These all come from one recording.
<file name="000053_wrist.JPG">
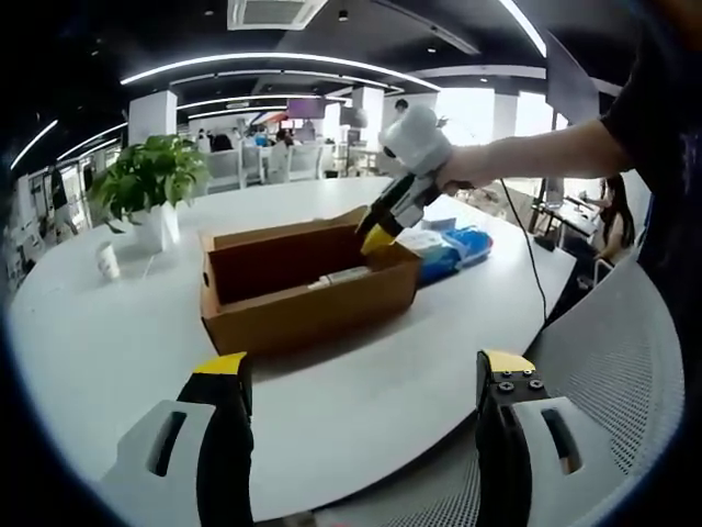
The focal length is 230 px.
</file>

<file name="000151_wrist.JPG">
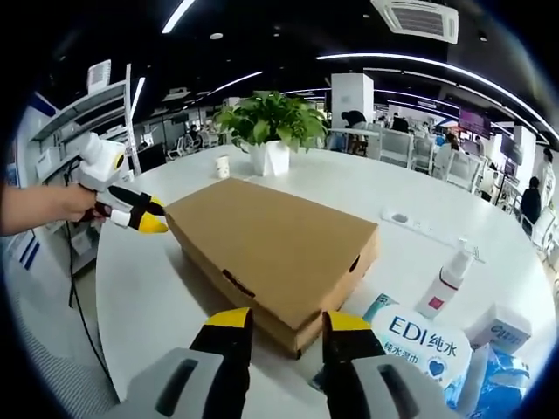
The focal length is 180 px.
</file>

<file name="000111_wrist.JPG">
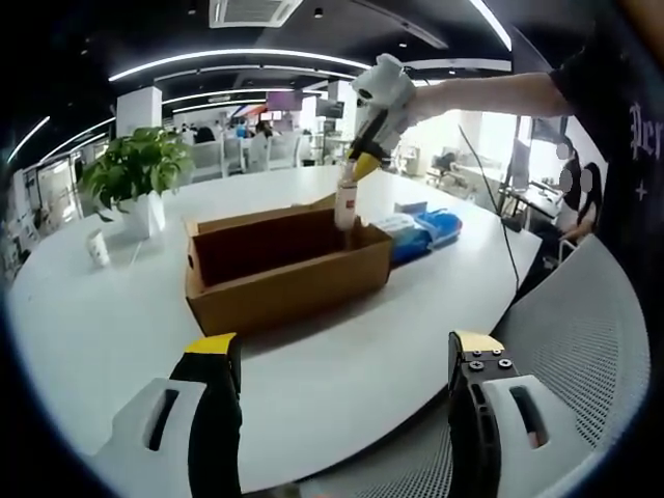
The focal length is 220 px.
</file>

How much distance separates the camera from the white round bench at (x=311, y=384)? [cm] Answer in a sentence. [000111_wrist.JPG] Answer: The white round bench at (x=311, y=384) is at a depth of 21 cm.
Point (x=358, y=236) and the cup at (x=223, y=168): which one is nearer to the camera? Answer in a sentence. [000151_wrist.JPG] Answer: Of the two, point (x=358, y=236) and the cup at (x=223, y=168), the one nearest the camera is point (x=358, y=236).
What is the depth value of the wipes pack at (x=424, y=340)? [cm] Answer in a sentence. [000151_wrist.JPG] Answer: The photo places the wipes pack at (x=424, y=340) at a depth of 10 cm.
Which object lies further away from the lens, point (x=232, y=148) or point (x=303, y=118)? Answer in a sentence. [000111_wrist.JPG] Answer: Out of point (x=232, y=148) and point (x=303, y=118), the one further from the camera is point (x=303, y=118).
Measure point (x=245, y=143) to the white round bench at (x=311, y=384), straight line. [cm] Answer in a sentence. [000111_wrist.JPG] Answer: distance from point (x=245, y=143) to the white round bench at (x=311, y=384) is roughly 325 cm
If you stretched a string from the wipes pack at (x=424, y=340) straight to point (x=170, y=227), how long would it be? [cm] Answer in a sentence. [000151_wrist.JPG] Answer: Taking depth into account, the wipes pack at (x=424, y=340) and point (x=170, y=227) are 36 cm apart.
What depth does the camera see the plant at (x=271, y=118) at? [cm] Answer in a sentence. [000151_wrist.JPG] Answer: In camera coordinates, the plant at (x=271, y=118) has a depth of 51 cm.
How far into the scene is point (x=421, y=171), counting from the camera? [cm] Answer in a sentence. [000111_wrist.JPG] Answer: By my estimate, point (x=421, y=171) is 482 cm from the camera.
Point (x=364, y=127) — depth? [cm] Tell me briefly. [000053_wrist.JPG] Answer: Point (x=364, y=127) appears at a camera distance of 372 cm.
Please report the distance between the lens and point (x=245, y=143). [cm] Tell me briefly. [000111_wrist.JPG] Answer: Point (x=245, y=143) sits 273 cm from the camera.
